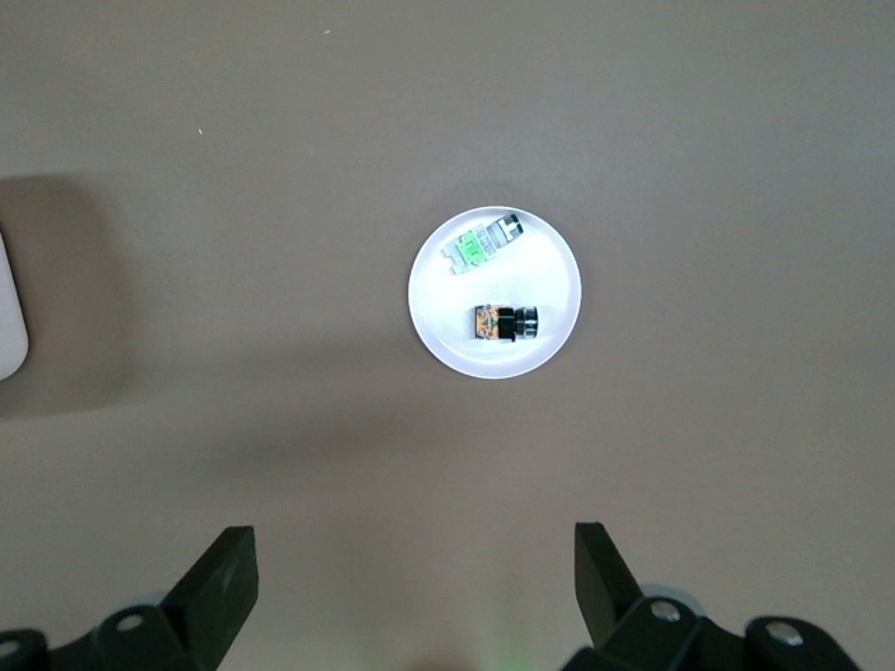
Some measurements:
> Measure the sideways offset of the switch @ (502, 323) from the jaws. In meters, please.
Estimate: 0.069 m right.
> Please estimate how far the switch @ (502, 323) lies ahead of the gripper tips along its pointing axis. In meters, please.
0.411 m more.
